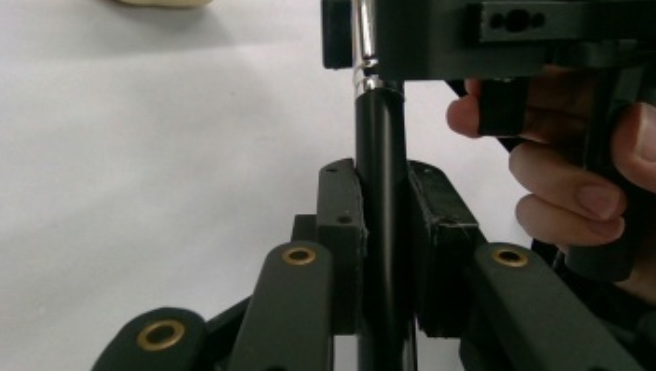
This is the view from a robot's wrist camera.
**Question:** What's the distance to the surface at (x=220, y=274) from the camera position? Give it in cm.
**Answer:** It's roughly 17.0 cm from the lens.

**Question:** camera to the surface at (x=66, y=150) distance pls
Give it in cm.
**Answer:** 16.1 cm from the camera.

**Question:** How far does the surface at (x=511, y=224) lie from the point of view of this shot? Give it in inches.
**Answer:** I'd estimate 14.2 in.

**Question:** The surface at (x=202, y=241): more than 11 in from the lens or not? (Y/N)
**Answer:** N

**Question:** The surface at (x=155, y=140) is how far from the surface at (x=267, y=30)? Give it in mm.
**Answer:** I'd say 149 mm.

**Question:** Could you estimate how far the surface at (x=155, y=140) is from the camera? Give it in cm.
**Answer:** 18.9 cm from the camera.

